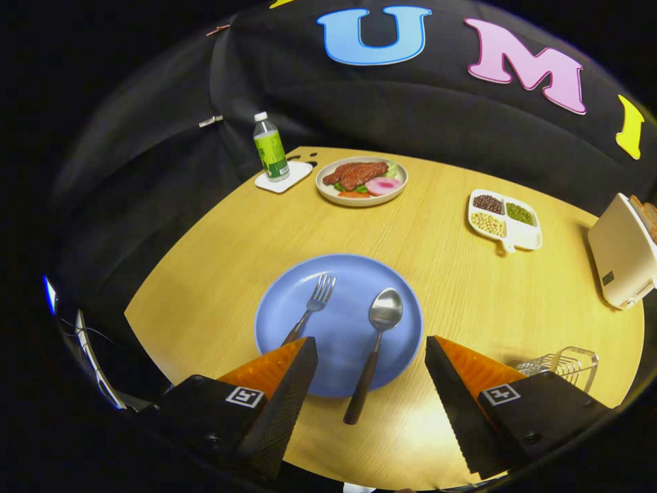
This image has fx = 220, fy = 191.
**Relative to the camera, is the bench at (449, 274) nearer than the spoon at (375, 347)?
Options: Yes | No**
No

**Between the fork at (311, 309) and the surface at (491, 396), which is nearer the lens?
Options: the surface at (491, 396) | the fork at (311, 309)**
the surface at (491, 396)

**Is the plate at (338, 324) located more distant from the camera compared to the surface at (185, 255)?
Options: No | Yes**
No

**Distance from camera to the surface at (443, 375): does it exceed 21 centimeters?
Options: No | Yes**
No

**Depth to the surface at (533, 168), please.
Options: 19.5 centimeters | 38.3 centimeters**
38.3 centimeters

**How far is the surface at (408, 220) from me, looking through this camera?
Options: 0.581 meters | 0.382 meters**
0.382 meters

